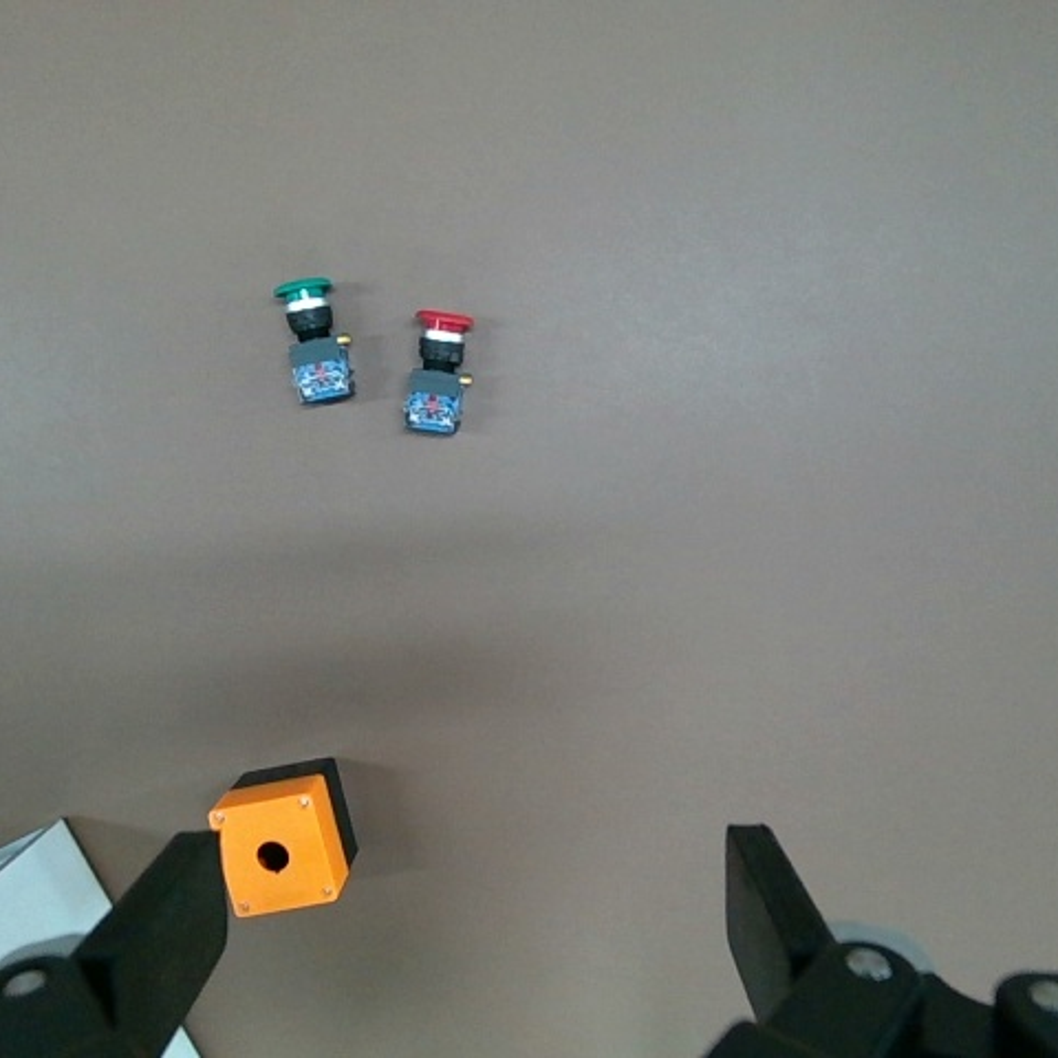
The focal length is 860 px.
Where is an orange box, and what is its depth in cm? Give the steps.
Pixel: (285, 816)
Endpoints: (267, 770), (301, 907)
Apparent span = √((301 - 267)² + (907 - 770)²) = 141 px
Real span ≈ 9.7 cm
Depth = focal length × real span / apparent span = 860 × 9.7 / 141 = 59.2 cm
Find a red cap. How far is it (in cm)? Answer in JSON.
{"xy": [441, 320], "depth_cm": 54.8}
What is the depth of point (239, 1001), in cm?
65.2
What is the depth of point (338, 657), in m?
0.610
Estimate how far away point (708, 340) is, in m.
0.570
